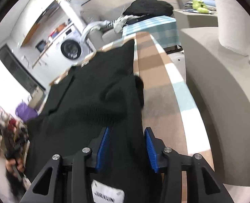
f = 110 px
depth reading for the spot at [141, 50] (centimeters) ... 35
farther target (the spot at [69, 25], the spot at [94, 67]) ... spot at [69, 25]
farther from viewpoint the spot at [46, 71] vs the spot at [158, 28] ... spot at [46, 71]
distant one of the spot at [132, 72], the spot at [173, 36] ... spot at [173, 36]
